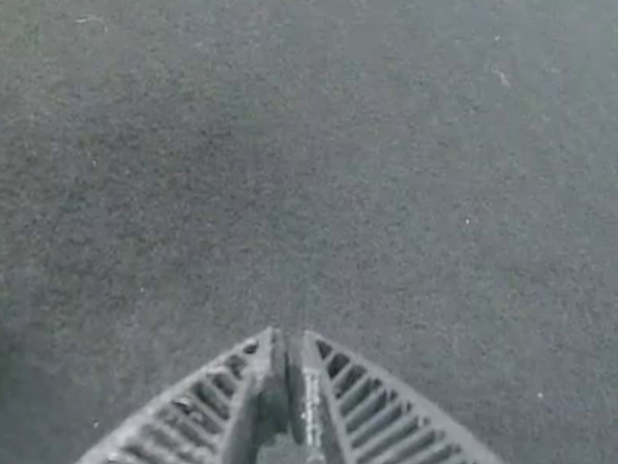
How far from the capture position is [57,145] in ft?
0.854

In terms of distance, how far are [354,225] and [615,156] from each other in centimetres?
12.9

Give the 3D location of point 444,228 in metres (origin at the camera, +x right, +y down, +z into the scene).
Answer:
(0.051, -0.001, 0.268)

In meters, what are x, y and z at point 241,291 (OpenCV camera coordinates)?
(-0.022, 0.020, 0.239)

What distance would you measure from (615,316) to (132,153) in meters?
0.186

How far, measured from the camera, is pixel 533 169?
0.293 m

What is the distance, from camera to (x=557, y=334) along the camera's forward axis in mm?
250

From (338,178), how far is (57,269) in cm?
10.6

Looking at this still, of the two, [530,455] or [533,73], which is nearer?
[530,455]

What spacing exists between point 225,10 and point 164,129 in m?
0.076

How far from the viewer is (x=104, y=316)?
0.226 meters

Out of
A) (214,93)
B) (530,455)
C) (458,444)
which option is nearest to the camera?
(458,444)

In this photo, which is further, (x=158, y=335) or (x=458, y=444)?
(x=158, y=335)

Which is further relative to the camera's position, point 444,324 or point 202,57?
point 202,57

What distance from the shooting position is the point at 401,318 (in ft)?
0.798

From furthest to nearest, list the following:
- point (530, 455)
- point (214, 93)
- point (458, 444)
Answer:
1. point (214, 93)
2. point (530, 455)
3. point (458, 444)

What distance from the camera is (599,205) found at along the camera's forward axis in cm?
28.9

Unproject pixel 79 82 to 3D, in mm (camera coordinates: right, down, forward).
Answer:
(-88, -58, 279)

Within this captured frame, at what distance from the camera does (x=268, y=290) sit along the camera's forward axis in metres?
0.241

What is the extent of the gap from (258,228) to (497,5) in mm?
189

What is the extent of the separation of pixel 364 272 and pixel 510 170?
85mm

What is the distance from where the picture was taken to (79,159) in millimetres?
258

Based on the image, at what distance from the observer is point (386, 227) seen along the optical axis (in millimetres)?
264
